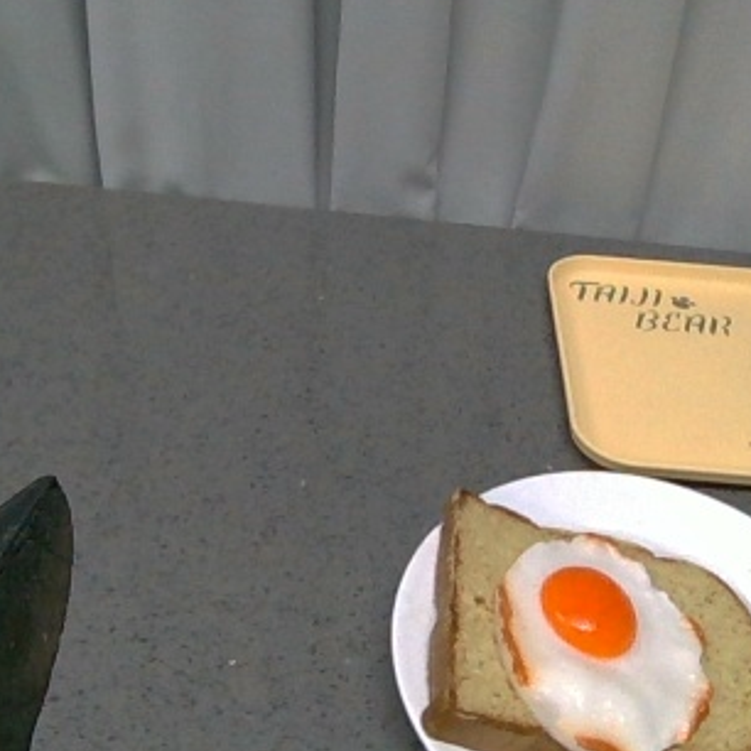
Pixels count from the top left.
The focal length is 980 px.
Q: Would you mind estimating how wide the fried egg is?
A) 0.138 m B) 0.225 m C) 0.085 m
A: C
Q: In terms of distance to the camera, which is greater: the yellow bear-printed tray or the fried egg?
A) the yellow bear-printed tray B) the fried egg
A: A
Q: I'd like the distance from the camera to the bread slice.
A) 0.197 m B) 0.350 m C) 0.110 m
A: B
